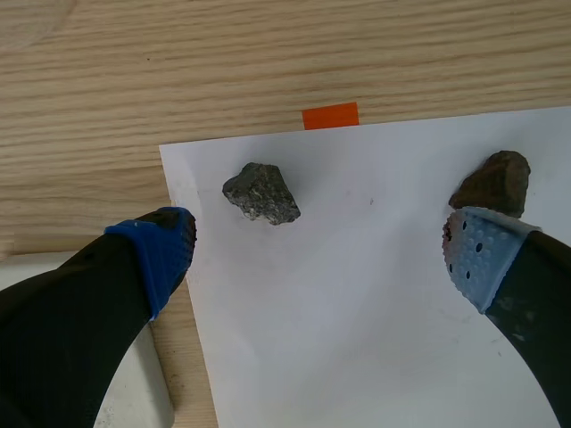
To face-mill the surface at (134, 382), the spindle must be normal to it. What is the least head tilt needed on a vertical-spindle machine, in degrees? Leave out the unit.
6
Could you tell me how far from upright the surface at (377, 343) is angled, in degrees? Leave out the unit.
90
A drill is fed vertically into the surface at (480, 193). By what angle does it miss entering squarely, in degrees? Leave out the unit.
67
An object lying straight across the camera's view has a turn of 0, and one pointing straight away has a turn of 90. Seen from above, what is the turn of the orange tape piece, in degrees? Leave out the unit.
8
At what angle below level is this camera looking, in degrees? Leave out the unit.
71
